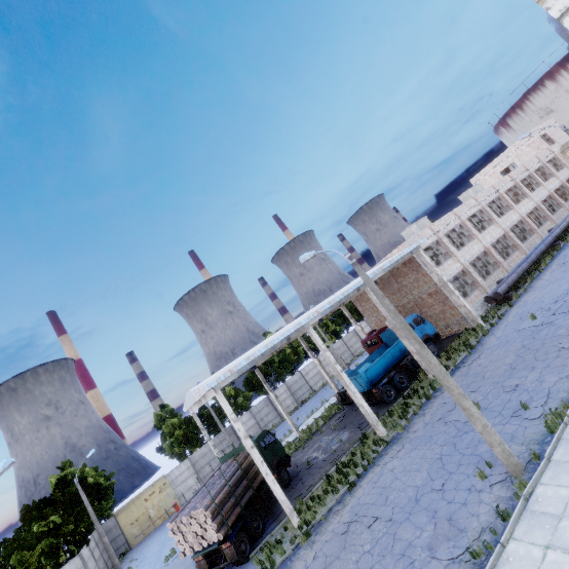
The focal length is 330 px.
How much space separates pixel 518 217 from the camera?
37710 mm

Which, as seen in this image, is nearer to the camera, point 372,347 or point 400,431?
point 400,431

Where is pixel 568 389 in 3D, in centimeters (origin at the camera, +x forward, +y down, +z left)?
(1339, 401, -1091)

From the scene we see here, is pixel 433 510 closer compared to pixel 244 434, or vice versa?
pixel 433 510

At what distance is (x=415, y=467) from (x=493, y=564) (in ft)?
20.6

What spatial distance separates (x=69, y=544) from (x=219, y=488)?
22.0 meters

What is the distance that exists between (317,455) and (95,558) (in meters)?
22.6

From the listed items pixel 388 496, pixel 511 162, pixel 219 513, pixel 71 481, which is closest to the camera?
pixel 388 496

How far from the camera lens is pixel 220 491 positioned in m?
17.8

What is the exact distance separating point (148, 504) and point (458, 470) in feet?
116

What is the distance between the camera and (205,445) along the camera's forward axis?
3986 centimetres

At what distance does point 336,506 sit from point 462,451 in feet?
21.2

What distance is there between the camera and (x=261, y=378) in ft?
106

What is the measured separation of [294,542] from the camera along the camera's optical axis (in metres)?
15.5

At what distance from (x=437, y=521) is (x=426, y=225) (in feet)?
109

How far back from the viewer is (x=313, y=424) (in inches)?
1282

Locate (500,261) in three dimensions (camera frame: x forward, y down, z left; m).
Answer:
(32.95, -2.34, -20.88)

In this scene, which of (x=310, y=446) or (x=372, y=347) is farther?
(x=372, y=347)

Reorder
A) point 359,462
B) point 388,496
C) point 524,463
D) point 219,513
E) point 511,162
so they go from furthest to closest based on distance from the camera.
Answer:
point 511,162, point 359,462, point 219,513, point 388,496, point 524,463

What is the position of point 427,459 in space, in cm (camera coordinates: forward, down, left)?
(1507, 767, -627)

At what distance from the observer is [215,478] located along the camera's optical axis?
20.0 m

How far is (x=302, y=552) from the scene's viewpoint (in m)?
14.7

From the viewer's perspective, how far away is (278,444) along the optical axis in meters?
24.0
